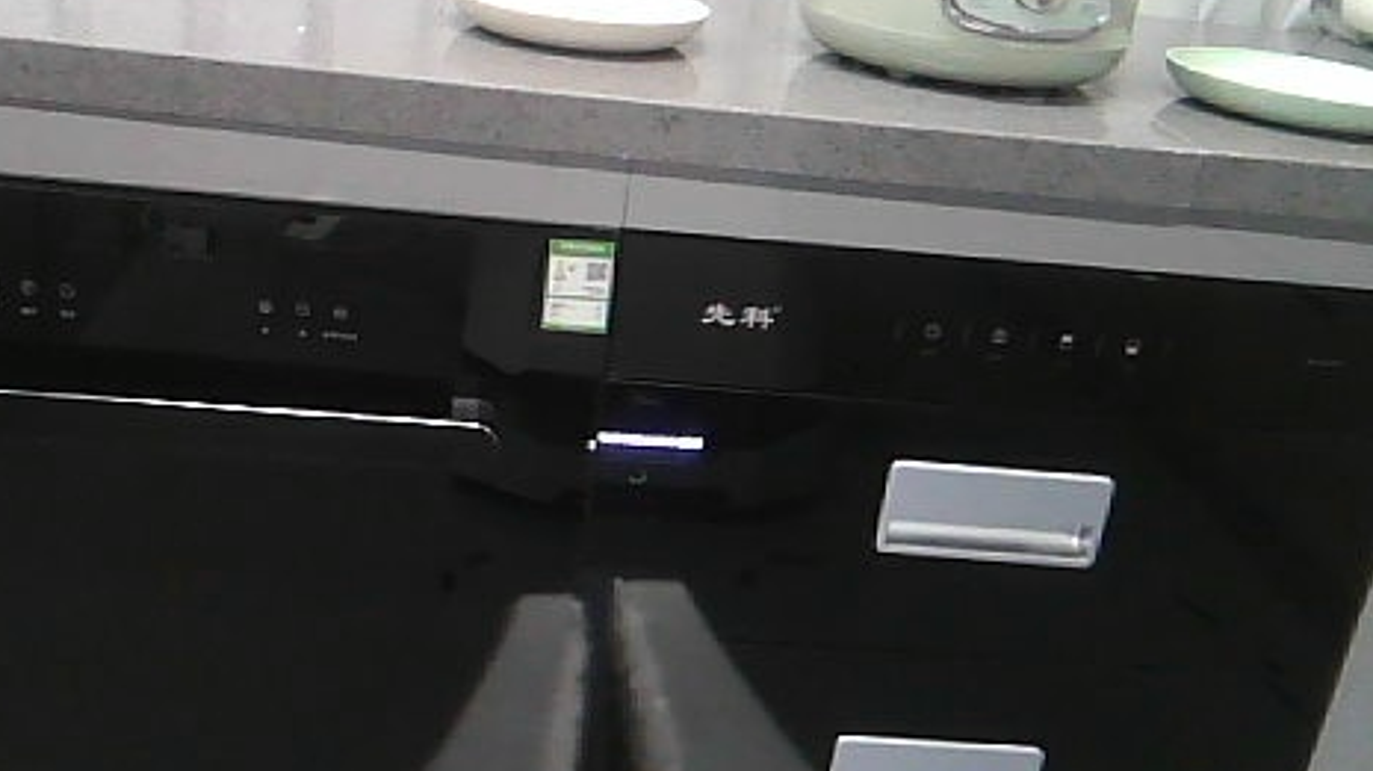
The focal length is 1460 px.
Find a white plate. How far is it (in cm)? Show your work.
Location: (527, 19)
Edge pixels: (460, 0), (701, 22)
Apparent span = sqrt((701 - 460)^2 + (22 - 0)^2) = 242 px
Physical span ≈ 17.3 cm
Depth = focal length * physical span / apparent span = 1460 * 17.3 / 242 = 104.4 cm
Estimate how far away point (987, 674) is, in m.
1.127
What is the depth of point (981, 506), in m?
1.070
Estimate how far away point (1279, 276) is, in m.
1.013
